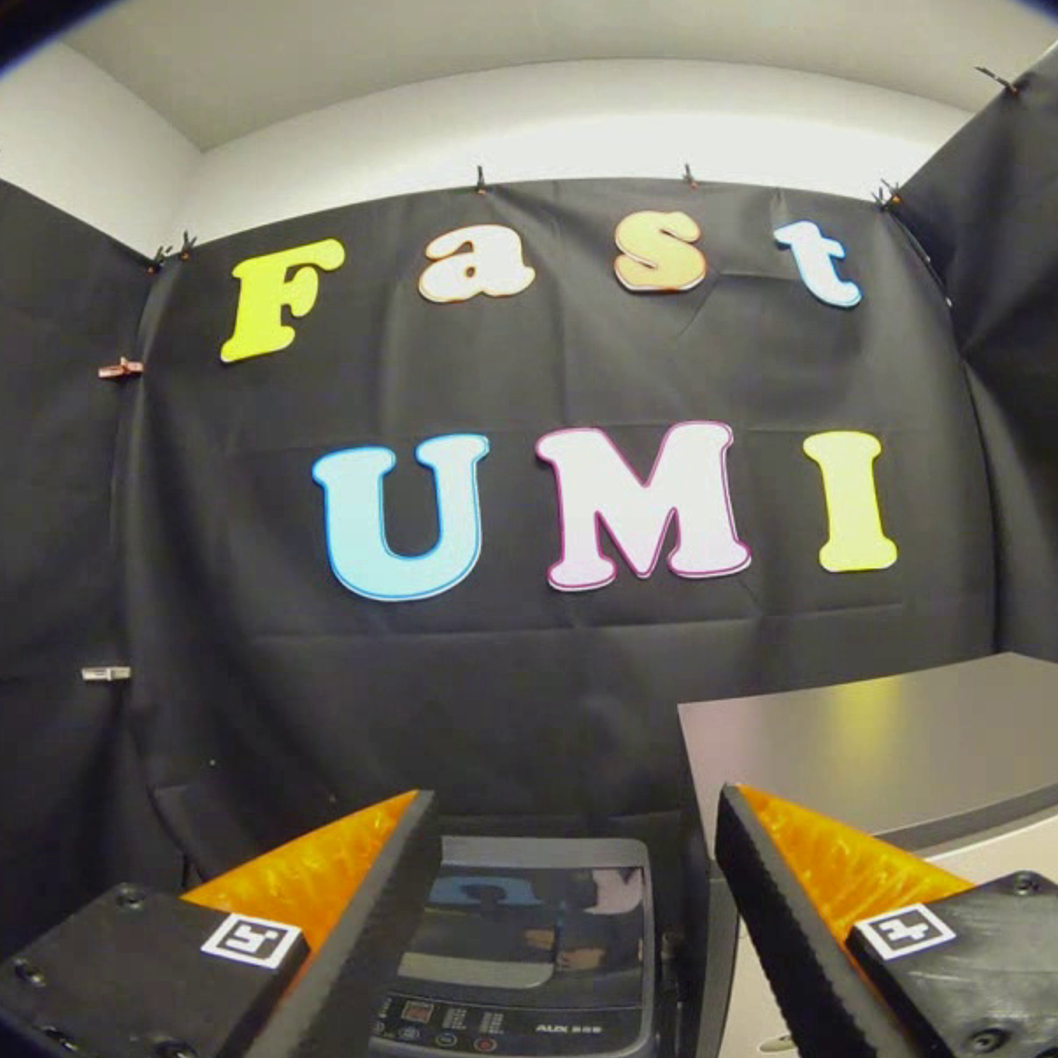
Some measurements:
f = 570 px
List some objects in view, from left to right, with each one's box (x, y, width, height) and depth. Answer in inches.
1. black curtain: [123, 181, 870, 688]; 36.0 in
2. colorful letter cutout: [219, 239, 127, 124]; 38.5 in
3. colorful letter cutout: [312, 433, 178, 169]; 37.2 in
4. colorful letter cutout: [419, 225, 118, 79]; 39.0 in
5. colorful letter cutout: [535, 421, 216, 170]; 38.4 in
6. colorful letter cutout: [614, 211, 93, 80]; 39.3 in
7. colorful letter cutout: [776, 219, 85, 88]; 39.1 in
8. colorful letter cutout: [802, 432, 96, 140]; 37.9 in

